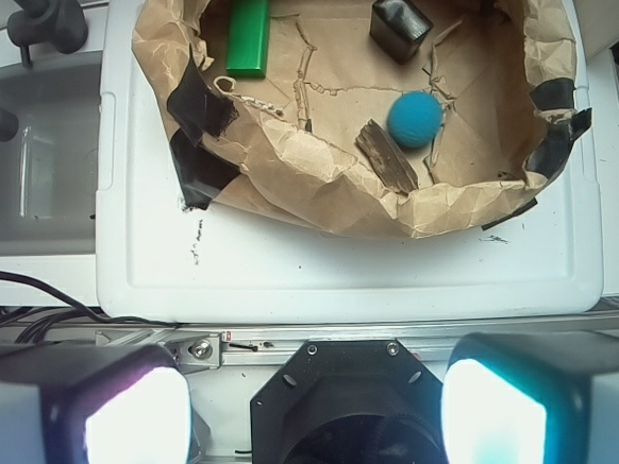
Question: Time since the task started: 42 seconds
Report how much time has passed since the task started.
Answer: 42 seconds have passed since the task started.

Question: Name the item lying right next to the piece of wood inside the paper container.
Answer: A blue ball

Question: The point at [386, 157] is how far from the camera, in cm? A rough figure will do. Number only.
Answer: 27

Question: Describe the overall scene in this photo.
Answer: A crumpled brown paper container with black tape on its edges sits on a white surface and holds several small items. To the left is a grey basin, and cables and metal rails run below the white surface. Parts of the gripper, with two bright glowing areas, appear along the bottom edge.

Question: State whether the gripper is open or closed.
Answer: The gripper appears to be open, with a wide gap between its two sides.

